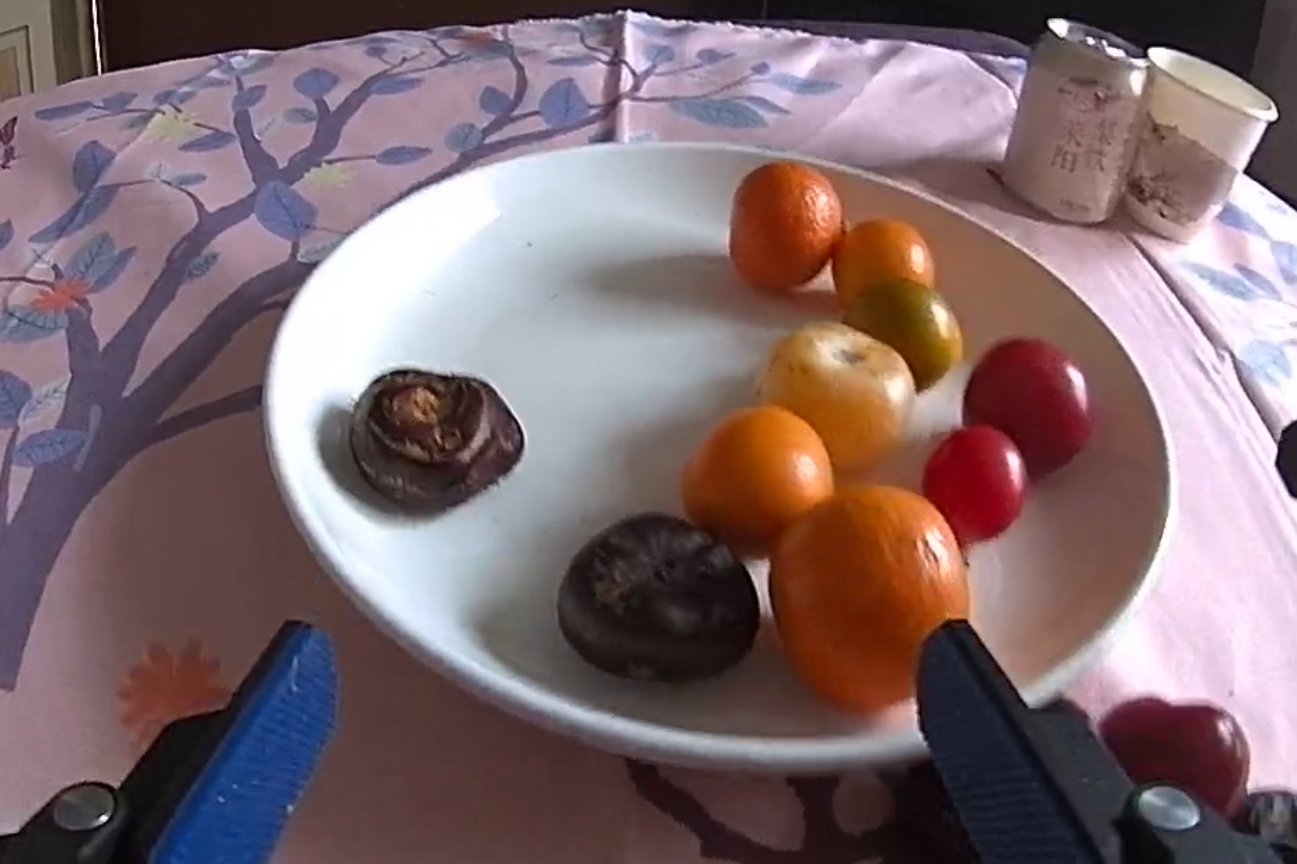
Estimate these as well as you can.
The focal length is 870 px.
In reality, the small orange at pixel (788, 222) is 0.037 meters wide.
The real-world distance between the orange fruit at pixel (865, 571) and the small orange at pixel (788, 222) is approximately 0.154 meters.
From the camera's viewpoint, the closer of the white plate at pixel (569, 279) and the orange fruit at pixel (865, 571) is the orange fruit.
